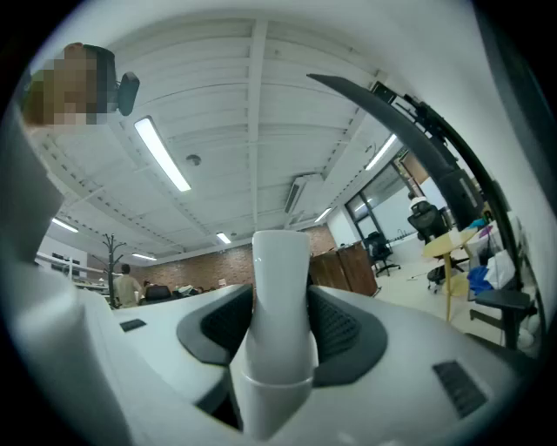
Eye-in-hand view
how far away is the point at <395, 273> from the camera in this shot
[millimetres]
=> 2210mm.
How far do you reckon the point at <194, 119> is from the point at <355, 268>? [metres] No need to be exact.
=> 2.91m.
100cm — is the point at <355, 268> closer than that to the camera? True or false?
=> False.
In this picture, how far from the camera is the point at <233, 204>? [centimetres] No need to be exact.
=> 296cm.
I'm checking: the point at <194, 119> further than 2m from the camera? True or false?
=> False.
